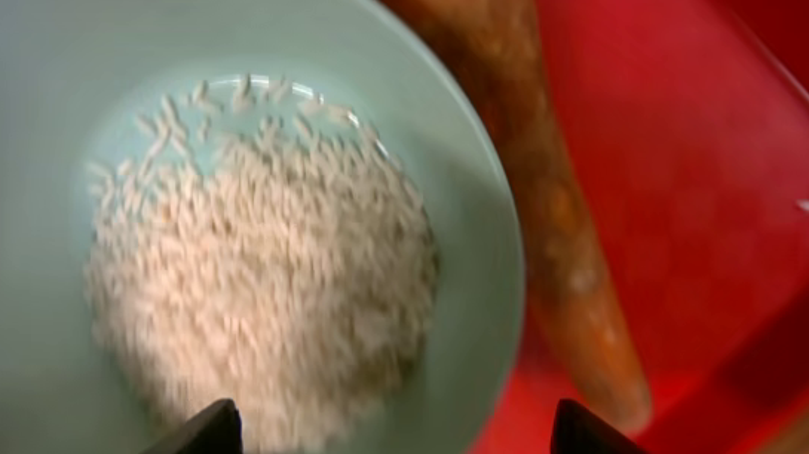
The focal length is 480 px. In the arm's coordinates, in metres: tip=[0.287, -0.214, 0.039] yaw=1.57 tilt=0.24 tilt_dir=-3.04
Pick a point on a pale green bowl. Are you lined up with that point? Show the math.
Pale green bowl: pixel (14, 162)
Where the gripper would land: (398, 369)
Offset right in the picture ≈ -0.082 m
Offset up in the picture ≈ 0.050 m
Picture right, in the arm's axes = (cos(yaw), sin(yaw)) = (cos(1.57), sin(1.57)) = (0.001, 1.000)
Picture up, in the arm's axes = (-sin(yaw), cos(yaw)) = (-1.000, 0.001)
Move = offset right · picture right + offset up · picture up = -0.082 · (0.001, 1.000) + 0.050 · (-1.000, 0.001) = (-0.050, -0.082) m
Target = tip + move = (0.287, -0.214) + (-0.050, -0.082) = (0.237, -0.296) m
Distance to move = √((-0.050)² + (-0.082)²) = 0.096 m
Lined up (within 0.02 m)? 0.096 ≥ 0.02, so no
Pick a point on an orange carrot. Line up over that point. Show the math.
Orange carrot: pixel (563, 239)
Where the gripper would land: (398, 369)
Offset right in the picture ≈ 0.036 m
Offset up in the picture ≈ 0.034 m
Picture right, in the arm's axes = (cos(yaw), sin(yaw)) = (cos(1.57), sin(1.57)) = (0.001, 1.000)
Picture up, in the arm's axes = (-sin(yaw), cos(yaw)) = (-1.000, 0.001)
Move = offset right · picture right + offset up · picture up = 0.036 · (0.001, 1.000) + 0.034 · (-1.000, 0.001) = (-0.034, 0.036) m
Target = tip + move = (0.287, -0.214) + (-0.034, 0.036) = (0.253, -0.178) m
Distance to move = √((-0.034)² + 0.036²) = 0.050 m
Already lined up (within 0.02 m)? 0.050 ≥ 0.02, so no
